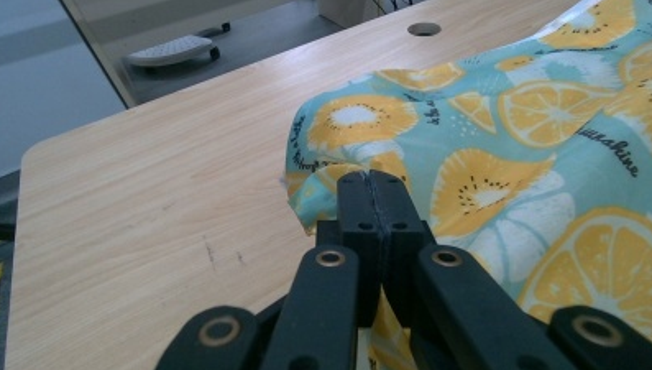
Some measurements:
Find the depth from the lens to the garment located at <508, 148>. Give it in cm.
11.8cm.
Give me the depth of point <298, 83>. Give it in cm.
46.3cm.
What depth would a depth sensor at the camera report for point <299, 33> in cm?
194.9cm.
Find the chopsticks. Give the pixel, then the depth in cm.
I'd need a view that shows the chopsticks, and this one doesn't.
